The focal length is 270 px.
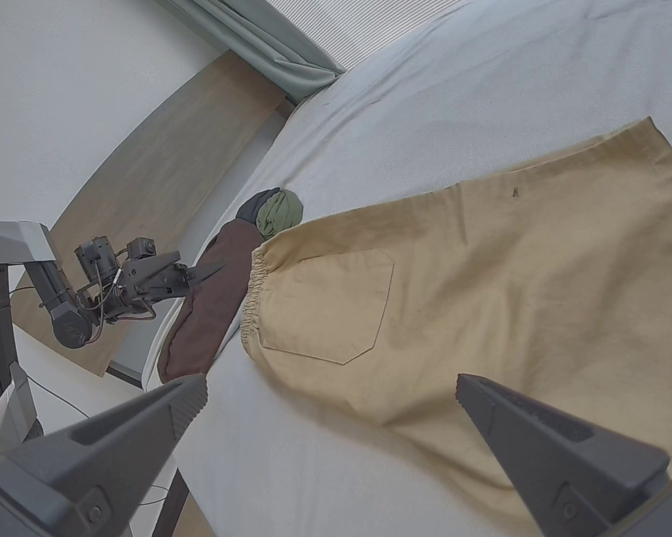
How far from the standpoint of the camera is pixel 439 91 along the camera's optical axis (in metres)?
0.407

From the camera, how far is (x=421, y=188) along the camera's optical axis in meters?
0.315

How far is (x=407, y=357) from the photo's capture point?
0.201m

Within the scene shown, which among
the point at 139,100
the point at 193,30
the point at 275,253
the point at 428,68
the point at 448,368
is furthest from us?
the point at 193,30

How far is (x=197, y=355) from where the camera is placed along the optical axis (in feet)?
1.509

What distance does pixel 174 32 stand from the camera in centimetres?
90.8

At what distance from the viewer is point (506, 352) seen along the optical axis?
0.528ft

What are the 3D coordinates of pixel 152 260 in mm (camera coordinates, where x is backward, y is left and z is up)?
(-322, 245, 6)

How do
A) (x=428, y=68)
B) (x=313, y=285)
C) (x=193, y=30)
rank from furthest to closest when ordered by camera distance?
(x=193, y=30), (x=428, y=68), (x=313, y=285)

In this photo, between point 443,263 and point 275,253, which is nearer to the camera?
point 443,263

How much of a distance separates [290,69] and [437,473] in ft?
4.669

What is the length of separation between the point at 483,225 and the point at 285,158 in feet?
2.377

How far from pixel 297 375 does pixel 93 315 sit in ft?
1.138

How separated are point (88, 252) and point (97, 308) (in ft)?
0.287

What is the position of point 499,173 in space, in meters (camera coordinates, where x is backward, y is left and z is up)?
(-0.222, -0.153, 0.085)

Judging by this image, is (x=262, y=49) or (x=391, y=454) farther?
(x=262, y=49)

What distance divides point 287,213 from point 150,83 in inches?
40.57

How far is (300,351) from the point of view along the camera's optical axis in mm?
260

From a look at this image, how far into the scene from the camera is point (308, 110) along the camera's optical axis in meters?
1.007

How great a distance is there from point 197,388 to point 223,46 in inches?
61.46

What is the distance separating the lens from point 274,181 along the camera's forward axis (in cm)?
73.1

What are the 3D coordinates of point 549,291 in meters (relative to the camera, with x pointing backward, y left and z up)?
(-0.160, -0.146, -0.019)

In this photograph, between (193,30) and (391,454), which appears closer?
(391,454)
